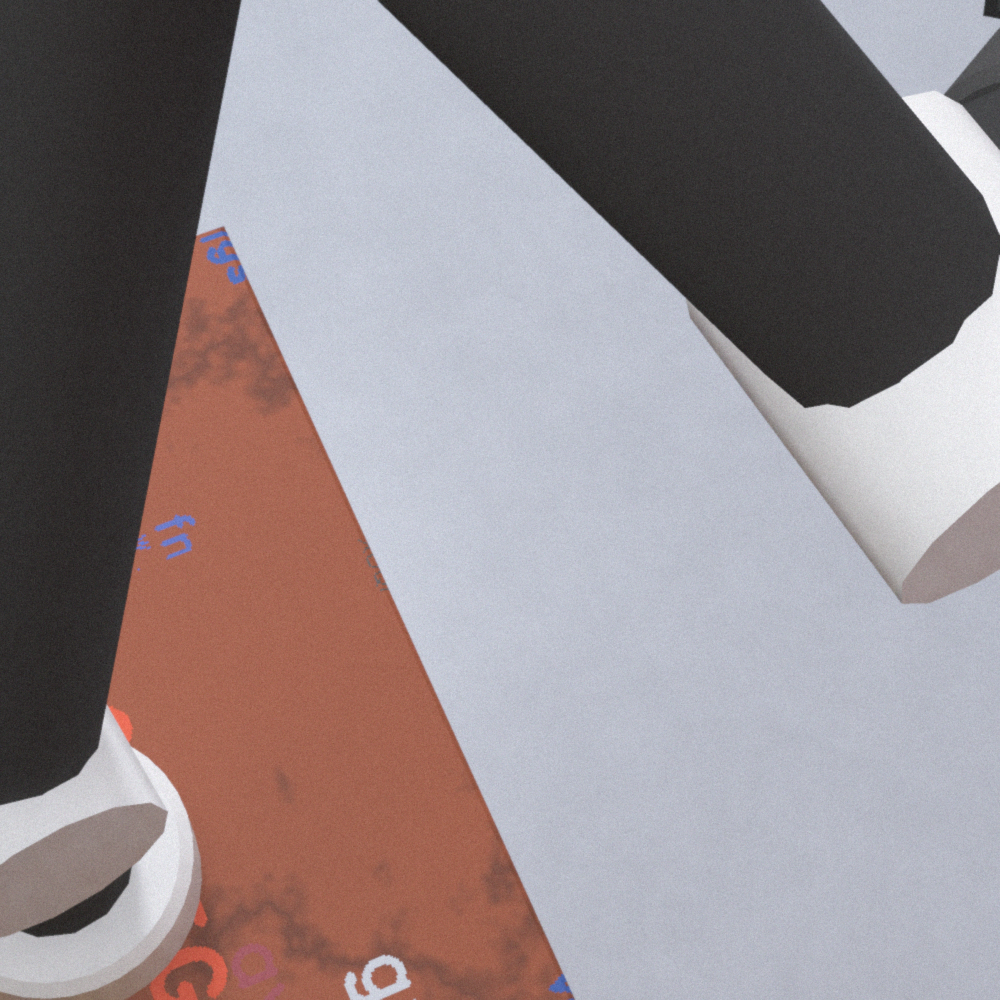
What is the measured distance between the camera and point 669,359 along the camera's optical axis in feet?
5.920

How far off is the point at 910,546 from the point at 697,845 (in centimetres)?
126.1

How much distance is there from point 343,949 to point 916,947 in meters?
0.965

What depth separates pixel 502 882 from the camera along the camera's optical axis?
73.6 cm

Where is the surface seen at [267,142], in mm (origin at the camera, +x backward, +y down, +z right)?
(-1883, -307, -199)

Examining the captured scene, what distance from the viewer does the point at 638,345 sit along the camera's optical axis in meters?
1.809

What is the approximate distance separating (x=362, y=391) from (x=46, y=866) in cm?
120.8

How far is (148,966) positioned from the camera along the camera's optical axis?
2.298 ft

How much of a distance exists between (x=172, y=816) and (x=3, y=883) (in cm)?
12.6

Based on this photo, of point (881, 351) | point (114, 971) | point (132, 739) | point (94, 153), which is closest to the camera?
point (94, 153)

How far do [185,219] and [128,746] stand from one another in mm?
253

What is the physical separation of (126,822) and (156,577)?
7.57 inches

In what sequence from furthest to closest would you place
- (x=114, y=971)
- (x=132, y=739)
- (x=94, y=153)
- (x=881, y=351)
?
1. (x=132, y=739)
2. (x=114, y=971)
3. (x=881, y=351)
4. (x=94, y=153)

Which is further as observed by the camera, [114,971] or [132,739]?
[132,739]

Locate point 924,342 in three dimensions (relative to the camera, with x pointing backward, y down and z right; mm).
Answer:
(-388, -28, 75)

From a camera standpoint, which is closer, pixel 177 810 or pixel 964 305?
pixel 964 305

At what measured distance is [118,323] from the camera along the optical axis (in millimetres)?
405

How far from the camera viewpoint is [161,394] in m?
0.450

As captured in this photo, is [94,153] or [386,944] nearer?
[94,153]

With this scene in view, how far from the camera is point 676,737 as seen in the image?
166.7 cm

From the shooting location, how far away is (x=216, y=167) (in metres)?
1.871

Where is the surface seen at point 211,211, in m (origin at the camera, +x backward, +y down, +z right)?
(-1.853, -0.243, -0.243)

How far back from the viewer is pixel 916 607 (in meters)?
1.717
